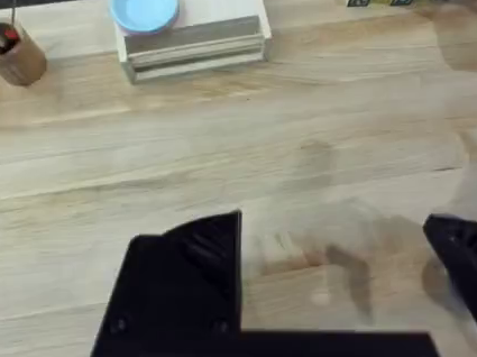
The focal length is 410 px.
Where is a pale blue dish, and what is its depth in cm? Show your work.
Position in the image: (145, 7)
Edges: (110, 7), (179, 7)
Size in the image = 179 - 110 = 69 px
True size: about 8.1 cm
Depth = focal length * true size / size in the image = 410 * 8.1 / 69 = 48.1 cm
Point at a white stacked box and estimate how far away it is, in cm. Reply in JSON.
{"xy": [193, 36], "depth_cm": 50.6}
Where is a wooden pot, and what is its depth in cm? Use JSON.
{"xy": [15, 55], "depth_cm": 48.3}
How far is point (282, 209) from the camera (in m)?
0.491
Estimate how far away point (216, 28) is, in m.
0.505
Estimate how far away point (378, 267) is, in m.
0.475
